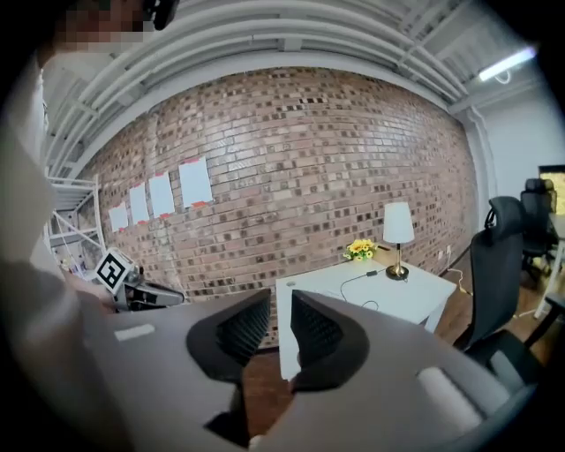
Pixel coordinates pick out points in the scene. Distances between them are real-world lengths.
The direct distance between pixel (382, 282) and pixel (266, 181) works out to 33.7in.
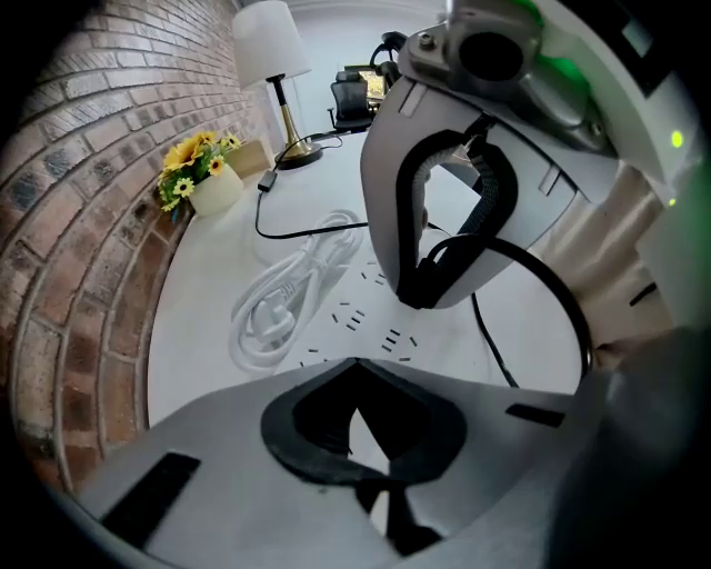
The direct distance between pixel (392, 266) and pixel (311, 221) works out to 7.0in.
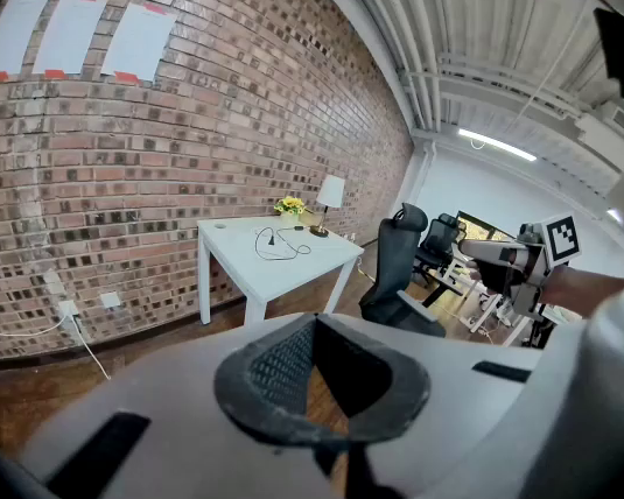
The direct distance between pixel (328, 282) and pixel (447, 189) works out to 131.3in.
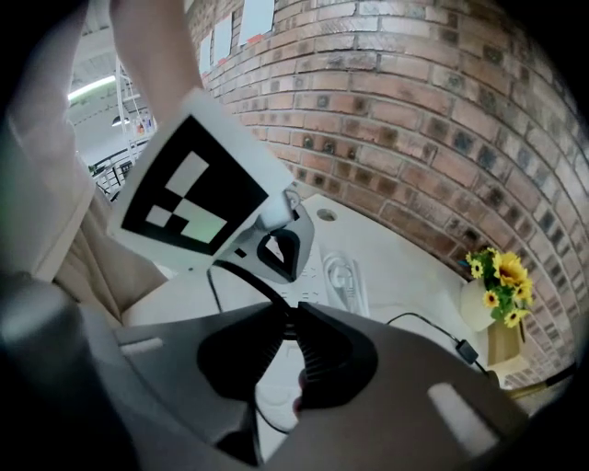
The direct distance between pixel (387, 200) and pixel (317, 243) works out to 9.4in.
